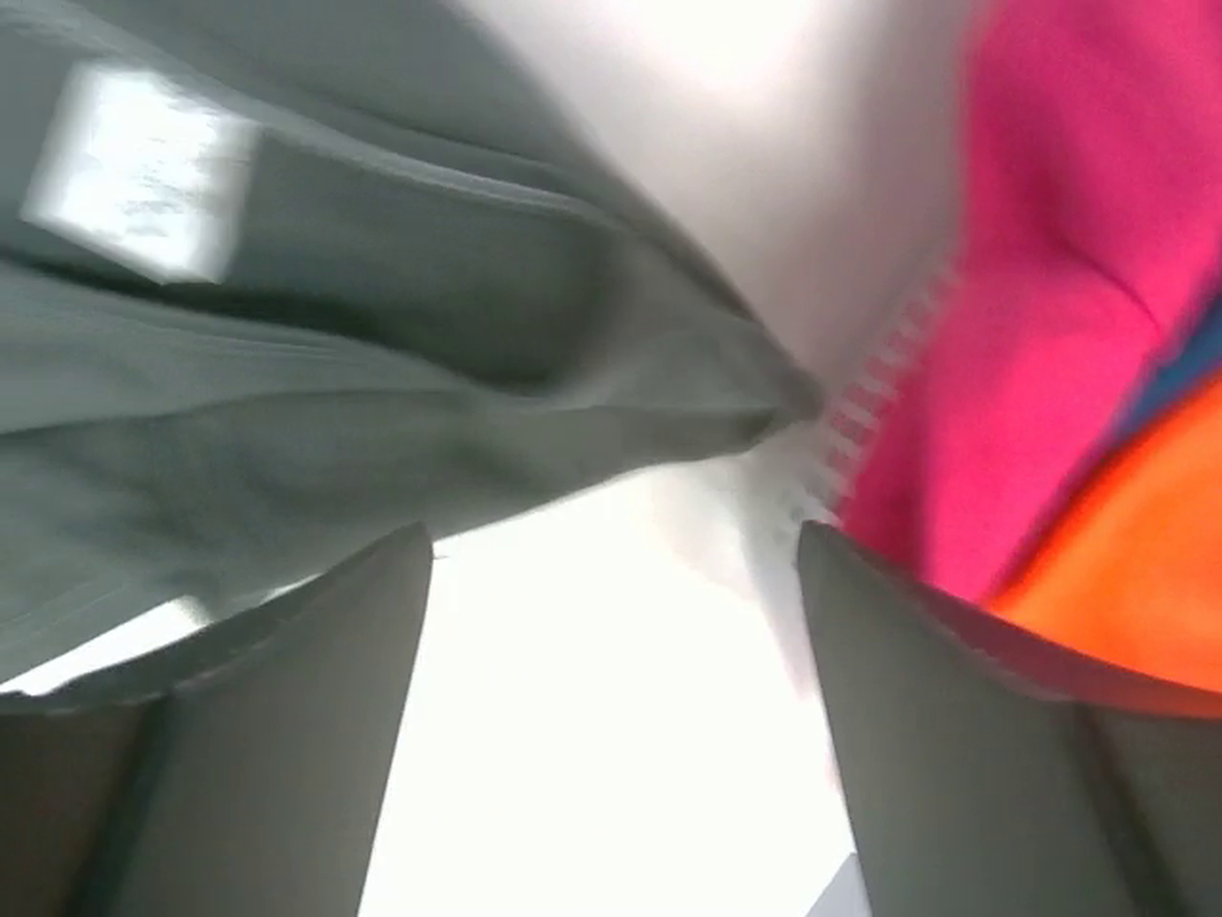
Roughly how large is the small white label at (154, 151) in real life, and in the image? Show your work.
Real size ~ 4.4 cm
Edges: (117, 260), (177, 87)
Apparent size = sqrt((177 - 117)**2 + (260 - 87)**2) = 183 px
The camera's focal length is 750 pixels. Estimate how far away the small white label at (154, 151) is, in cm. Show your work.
Depth = focal length * real size / apparent size = 750 * 4.4 / 183 = 18.0 cm
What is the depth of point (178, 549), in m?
0.210
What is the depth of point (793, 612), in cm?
30.3
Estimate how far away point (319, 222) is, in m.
0.194
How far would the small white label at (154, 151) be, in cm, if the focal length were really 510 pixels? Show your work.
Depth = focal length * real size / apparent size = 510 * 4.4 / 183 = 12.3 cm
